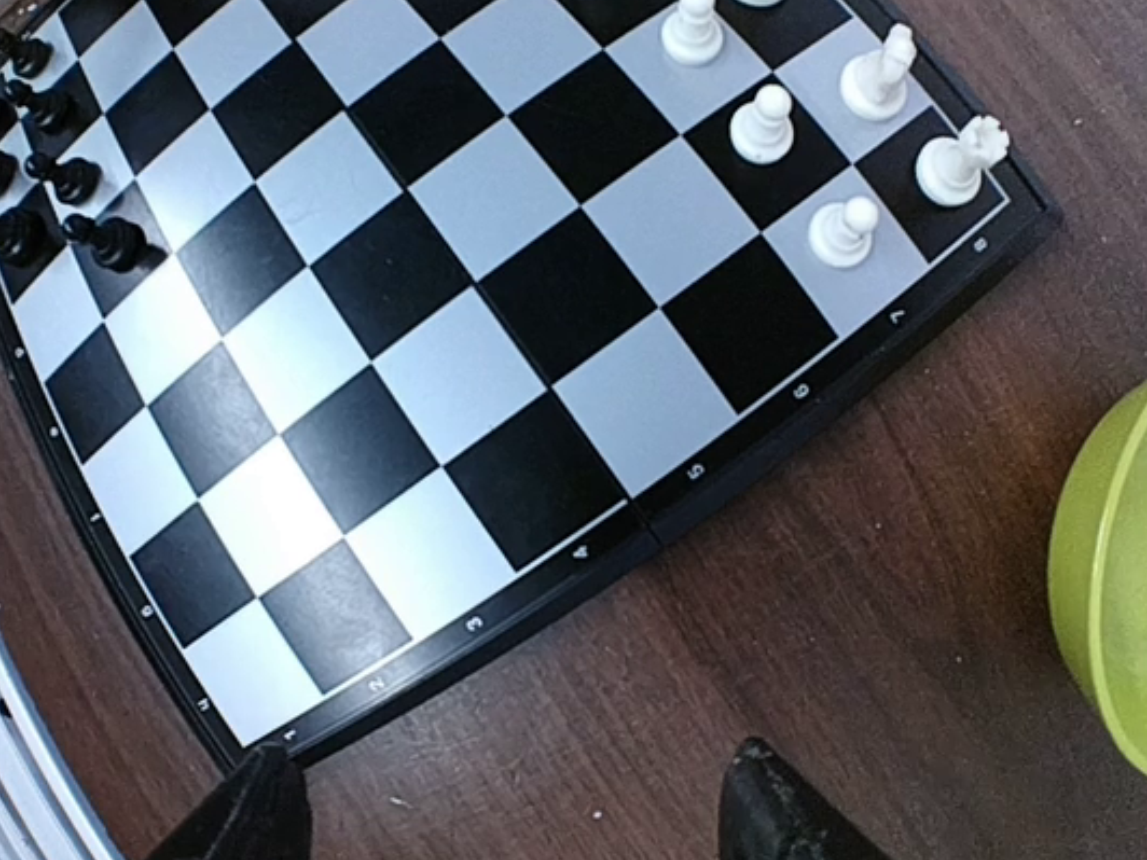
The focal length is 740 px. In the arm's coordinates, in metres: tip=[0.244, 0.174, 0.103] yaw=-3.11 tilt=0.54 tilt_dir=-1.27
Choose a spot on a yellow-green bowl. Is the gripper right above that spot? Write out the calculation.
Yellow-green bowl: at (1094, 580)
Where the gripper would land: (566, 635)
Error right in the image ≈ 0.119 m
Error up in the image ≈ 0.015 m
Image right, in the arm's axes = (cos(yaw), sin(yaw)) = (cos(-3.11), sin(-3.11)) = (-1.000, -0.032)
Image up, in the arm's axes = (-sin(yaw), cos(yaw)) = (0.032, -1.000)
Move = error right · image right + error up · image up = 0.119 · (-1.000, -0.032) + 0.015 · (0.032, -1.000) = (-0.119, -0.019) m
Goal = tip + move = (0.244, 0.174) + (-0.119, -0.019) = (0.125, 0.155) m
Distance to move = √((-0.119)² + (-0.019)²) = 0.121 m
Lined up (within 0.02 m)? 0.121 ≥ 0.02, so no
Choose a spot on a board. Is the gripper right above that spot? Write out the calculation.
Board: at (471, 320)
Where the gripper would land: (566, 635)
Error right in the image ≈ -0.019 m
Error up in the image ≈ 0.082 m
Image right, in the arm's axes = (cos(yaw), sin(yaw)) = (cos(-3.11), sin(-3.11)) = (-1.000, -0.032)
Image up, in the arm's axes = (-sin(yaw), cos(yaw)) = (0.032, -1.000)
Move = error right · image right + error up · image up = -0.019 · (-1.000, -0.032) + 0.082 · (0.032, -1.000) = (0.022, -0.081) m
Goal = tip + move = (0.244, 0.174) + (0.022, -0.081) = (0.266, 0.093) m
Distance to move = √(0.022² + (-0.081)²) = 0.084 m
Lined up (within 0.02 m)? 0.084 ≥ 0.02, so no
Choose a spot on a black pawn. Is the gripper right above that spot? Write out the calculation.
Black pawn: at (115, 240)
Where the gripper would land: (566, 635)
Error right in the image ≈ -0.124 m
Error up in the image ≈ 0.111 m
Image right, in the arm's axes = (cos(yaw), sin(yaw)) = (cos(-3.11), sin(-3.11)) = (-1.000, -0.032)
Image up, in the arm's axes = (-sin(yaw), cos(yaw)) = (0.032, -1.000)
Move = error right · image right + error up · image up = -0.124 · (-1.000, -0.032) + 0.111 · (0.032, -1.000) = (0.128, -0.107) m
Goal = tip + move = (0.244, 0.174) + (0.128, -0.107) = (0.372, 0.067) m
Distance to move = √(0.128² + (-0.107)²) = 0.167 m
Lined up (within 0.02 m)? 0.167 ≥ 0.02, so no
